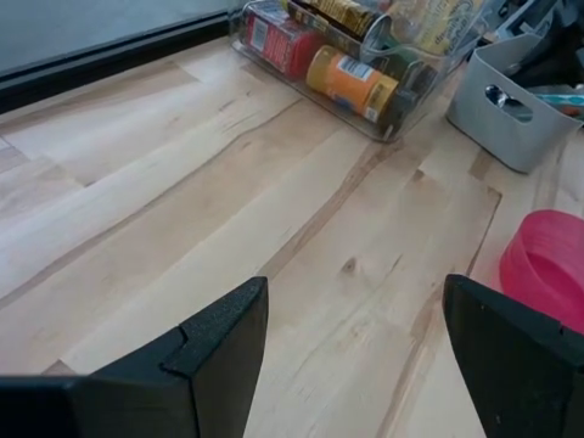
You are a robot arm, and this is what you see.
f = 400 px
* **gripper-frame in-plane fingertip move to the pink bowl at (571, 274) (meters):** 0.218 to the right, then 0.112 down
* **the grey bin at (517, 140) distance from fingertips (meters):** 0.392
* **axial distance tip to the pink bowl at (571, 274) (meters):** 0.227
